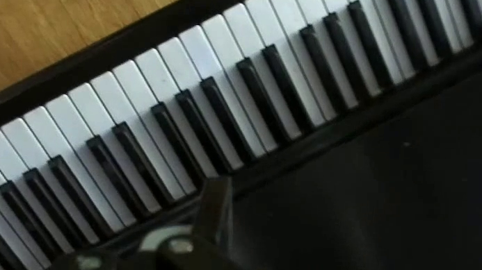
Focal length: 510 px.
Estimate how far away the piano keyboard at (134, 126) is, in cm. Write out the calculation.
Physical size ~ 14.7 cm
Endpoints: (106, 72), (174, 202)
Size in pixels = sqrt((174 - 106)**2 + (202 - 72)**2) = 147 px
Depth = focal length * physical size / size in pixels = 510 * 14.7 / 147 = 51.0 cm
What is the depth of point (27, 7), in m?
1.129
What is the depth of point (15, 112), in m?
0.484
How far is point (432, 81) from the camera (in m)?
0.520
